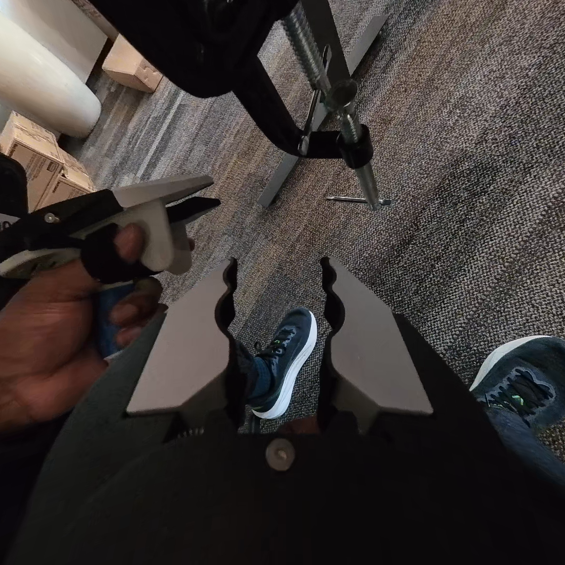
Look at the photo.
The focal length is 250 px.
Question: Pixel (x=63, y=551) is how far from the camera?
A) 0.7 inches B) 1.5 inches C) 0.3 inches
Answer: B

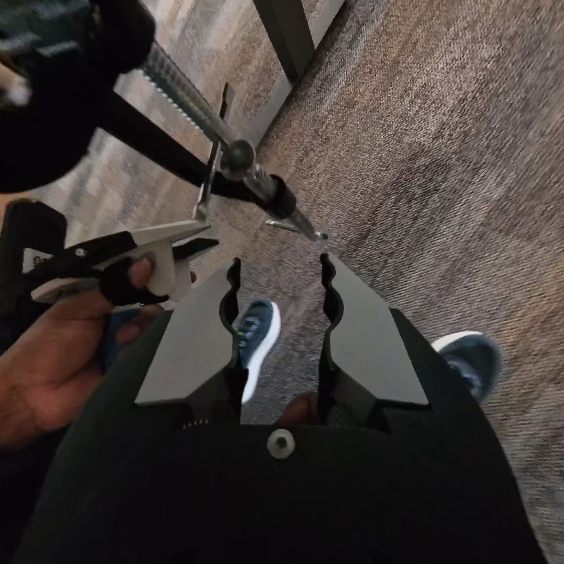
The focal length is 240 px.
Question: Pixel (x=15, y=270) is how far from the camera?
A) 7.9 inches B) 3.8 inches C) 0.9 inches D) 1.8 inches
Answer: A

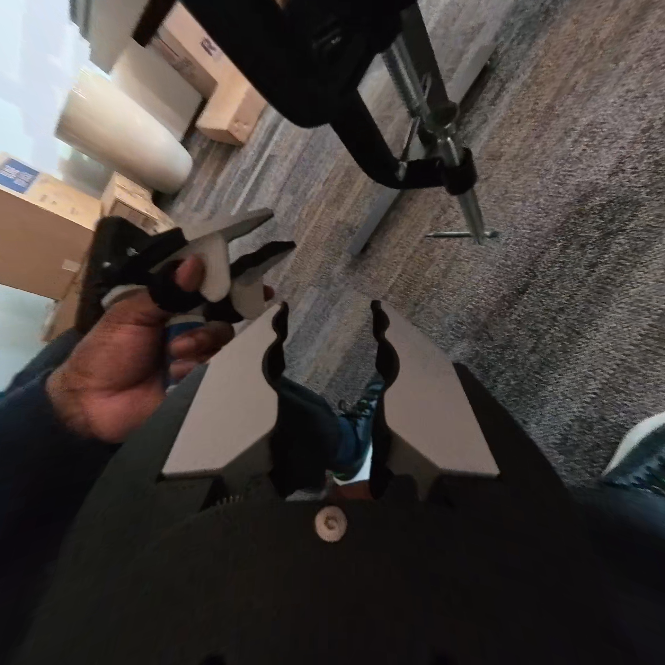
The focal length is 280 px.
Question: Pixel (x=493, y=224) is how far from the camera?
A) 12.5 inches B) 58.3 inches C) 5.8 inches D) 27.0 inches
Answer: D

